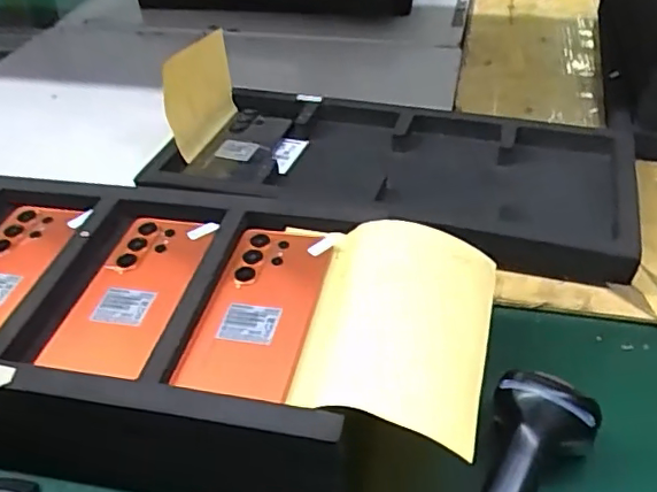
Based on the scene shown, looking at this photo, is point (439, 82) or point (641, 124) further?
point (439, 82)

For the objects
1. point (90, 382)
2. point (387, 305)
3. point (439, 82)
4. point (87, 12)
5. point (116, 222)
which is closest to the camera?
point (90, 382)

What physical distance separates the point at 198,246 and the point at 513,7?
0.838m

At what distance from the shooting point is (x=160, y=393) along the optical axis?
40.7 centimetres

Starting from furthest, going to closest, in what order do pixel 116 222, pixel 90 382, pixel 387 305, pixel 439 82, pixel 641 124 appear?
pixel 439 82, pixel 641 124, pixel 116 222, pixel 387 305, pixel 90 382

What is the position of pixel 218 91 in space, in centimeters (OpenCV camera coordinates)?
(-13.7, -19.3, 80.3)

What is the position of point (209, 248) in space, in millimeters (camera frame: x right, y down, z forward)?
(-98, 2, 531)

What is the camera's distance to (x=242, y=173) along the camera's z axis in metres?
0.699

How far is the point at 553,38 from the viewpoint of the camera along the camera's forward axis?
1019 mm

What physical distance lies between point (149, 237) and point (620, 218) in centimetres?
41.8

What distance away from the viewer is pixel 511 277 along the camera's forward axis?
58.8cm

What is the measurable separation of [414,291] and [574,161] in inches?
11.87

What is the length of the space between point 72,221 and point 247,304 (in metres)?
0.204

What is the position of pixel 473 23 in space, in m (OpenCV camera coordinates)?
(0.252, -0.386, 1.115)

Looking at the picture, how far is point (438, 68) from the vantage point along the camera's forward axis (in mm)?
1054

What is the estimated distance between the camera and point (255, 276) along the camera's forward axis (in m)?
0.502

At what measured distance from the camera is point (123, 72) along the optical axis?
1.201 meters

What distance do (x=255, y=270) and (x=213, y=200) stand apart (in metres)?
0.117

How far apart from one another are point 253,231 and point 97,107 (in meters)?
0.509

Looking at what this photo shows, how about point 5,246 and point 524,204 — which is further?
point 524,204

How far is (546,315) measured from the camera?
0.562m

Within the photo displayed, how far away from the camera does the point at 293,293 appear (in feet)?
1.597
